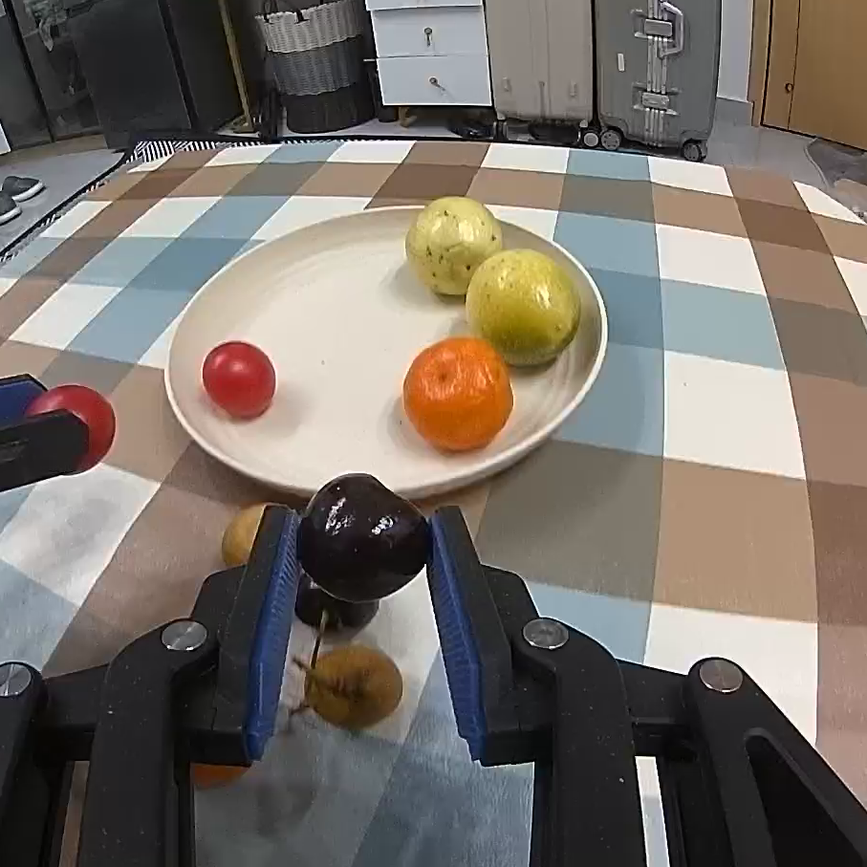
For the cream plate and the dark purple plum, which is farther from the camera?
The cream plate
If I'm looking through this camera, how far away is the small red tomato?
Approx. 26.1cm
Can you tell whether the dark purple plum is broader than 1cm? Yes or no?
Yes
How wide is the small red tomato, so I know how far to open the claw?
Approx. 3.8cm
